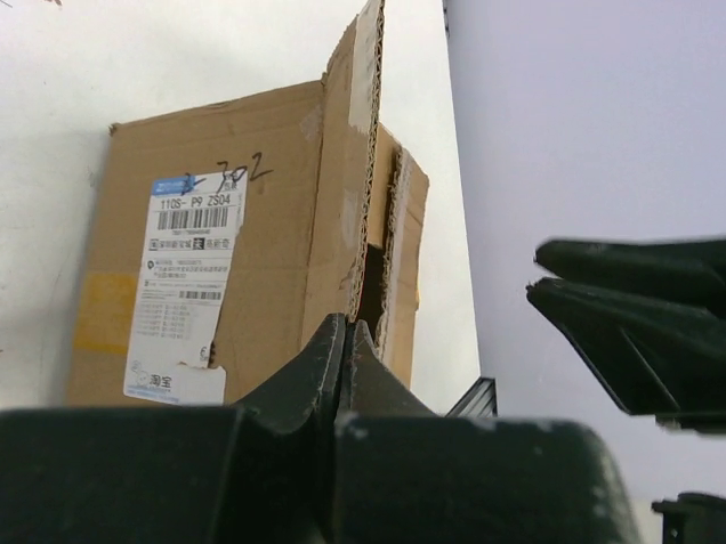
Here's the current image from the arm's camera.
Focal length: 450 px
### how far is the pale label near x=187, y=272 from the surface at x=643, y=130 in real life
I need it in mm.
718

### I want to know how far the pale label near x=187, y=272 is from the camera. I need it in mm.
253

### For this image, is the camera closer to the surface at x=482, y=447 or not, when compared with the surface at x=247, y=134? (yes/no)
yes

### Work out which of the surface at x=222, y=178 and the surface at x=643, y=130 is closer to the camera.
surface at x=222, y=178

